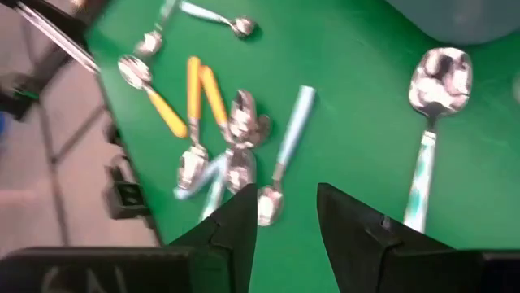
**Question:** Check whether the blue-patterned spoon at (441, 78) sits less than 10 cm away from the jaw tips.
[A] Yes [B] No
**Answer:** B

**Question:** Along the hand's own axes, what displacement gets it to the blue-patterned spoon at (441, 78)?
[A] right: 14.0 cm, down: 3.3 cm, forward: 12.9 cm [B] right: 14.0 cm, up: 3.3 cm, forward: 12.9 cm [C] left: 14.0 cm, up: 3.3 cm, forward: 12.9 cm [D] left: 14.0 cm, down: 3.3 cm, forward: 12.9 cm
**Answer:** B

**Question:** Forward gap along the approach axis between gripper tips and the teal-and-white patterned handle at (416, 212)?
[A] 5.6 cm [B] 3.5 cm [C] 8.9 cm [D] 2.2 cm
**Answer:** C

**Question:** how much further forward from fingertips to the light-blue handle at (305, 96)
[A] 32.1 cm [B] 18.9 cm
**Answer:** B

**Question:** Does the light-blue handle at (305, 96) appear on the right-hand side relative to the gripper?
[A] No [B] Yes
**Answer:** B

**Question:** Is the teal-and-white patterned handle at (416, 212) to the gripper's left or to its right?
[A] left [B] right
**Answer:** B

